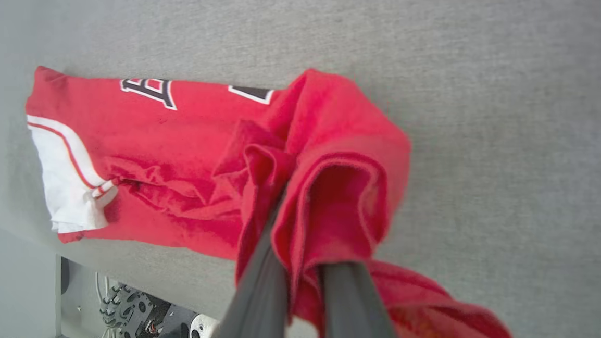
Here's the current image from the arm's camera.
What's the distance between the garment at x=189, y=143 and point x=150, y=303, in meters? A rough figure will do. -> 0.50 meters
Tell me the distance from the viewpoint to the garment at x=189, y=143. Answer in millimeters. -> 202 millimeters
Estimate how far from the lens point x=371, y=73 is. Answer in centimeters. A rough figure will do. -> 15 centimeters
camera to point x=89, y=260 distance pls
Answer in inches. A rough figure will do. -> 12 inches
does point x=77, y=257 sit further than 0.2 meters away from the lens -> Yes
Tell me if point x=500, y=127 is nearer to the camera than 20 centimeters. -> Yes
